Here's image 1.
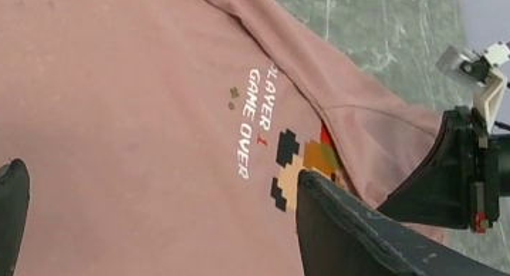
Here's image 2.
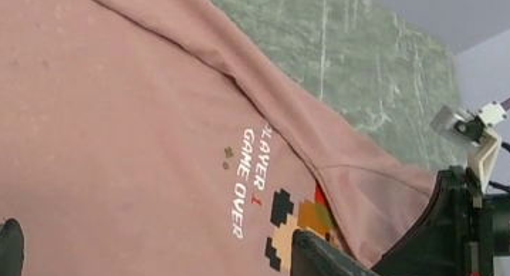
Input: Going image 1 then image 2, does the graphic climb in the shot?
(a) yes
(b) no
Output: b
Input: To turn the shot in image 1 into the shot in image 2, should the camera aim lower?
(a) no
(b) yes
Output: a
